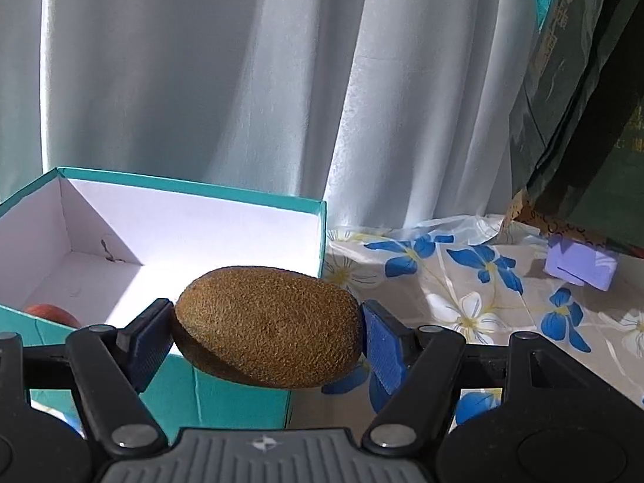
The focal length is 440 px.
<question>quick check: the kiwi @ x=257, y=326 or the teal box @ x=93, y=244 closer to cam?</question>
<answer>the kiwi</answer>
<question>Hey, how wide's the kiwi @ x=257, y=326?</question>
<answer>0.037 meters</answer>
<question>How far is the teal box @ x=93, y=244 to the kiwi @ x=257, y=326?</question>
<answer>0.392 meters</answer>
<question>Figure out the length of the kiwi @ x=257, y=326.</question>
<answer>0.057 meters</answer>
